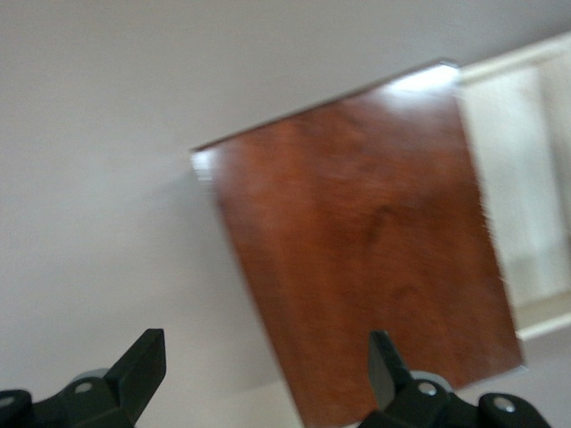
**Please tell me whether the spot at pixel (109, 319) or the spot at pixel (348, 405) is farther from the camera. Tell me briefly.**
The spot at pixel (109, 319), by depth.

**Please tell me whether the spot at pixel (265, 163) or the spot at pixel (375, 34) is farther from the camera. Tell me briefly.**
The spot at pixel (375, 34), by depth.

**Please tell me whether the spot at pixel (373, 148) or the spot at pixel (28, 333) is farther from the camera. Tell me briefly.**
The spot at pixel (28, 333), by depth.

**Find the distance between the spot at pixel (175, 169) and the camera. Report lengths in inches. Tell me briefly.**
I'd estimate 21.7 in.

